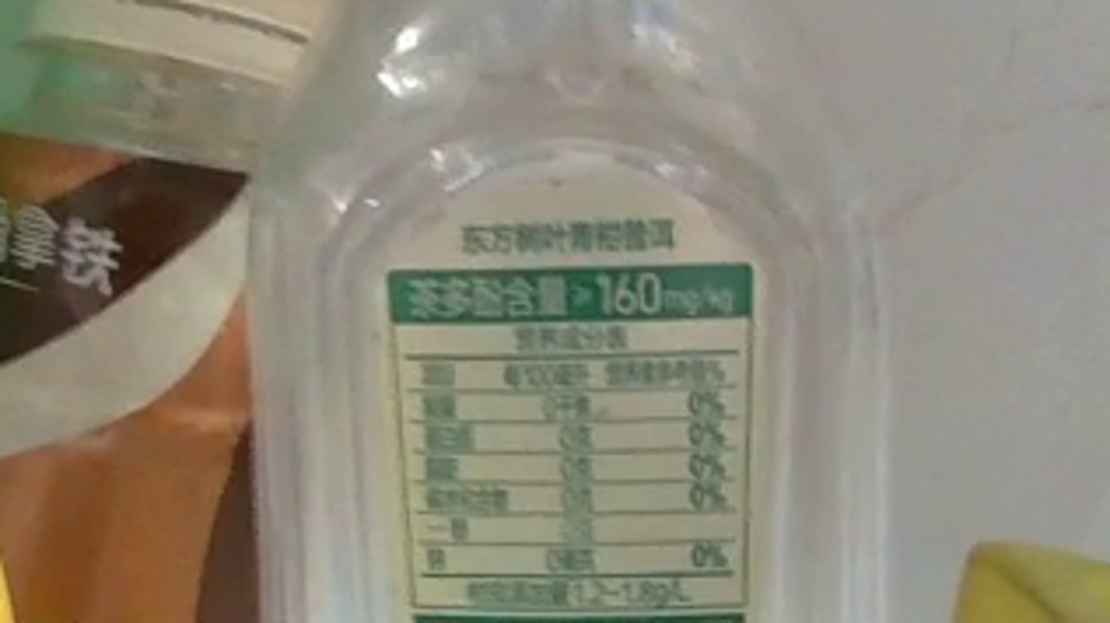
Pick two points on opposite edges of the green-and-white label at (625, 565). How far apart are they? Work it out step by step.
True size ~ 2.7 cm
Endpoints: (407, 565), (747, 565)
Size in pixels = 747 - 407 = 340 px
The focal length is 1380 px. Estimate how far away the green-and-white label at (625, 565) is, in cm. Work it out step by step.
Distance from the camera = focal length * true size / size in pixels = 1380 * 2.7 / 340 = 11.0 cm
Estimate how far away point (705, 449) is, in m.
0.109
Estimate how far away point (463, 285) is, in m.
0.110
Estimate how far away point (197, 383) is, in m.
0.137
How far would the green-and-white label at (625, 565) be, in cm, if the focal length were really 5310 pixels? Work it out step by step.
Distance from the camera = focal length * true size / size in pixels = 5310 * 2.7 / 340 = 42.2 cm
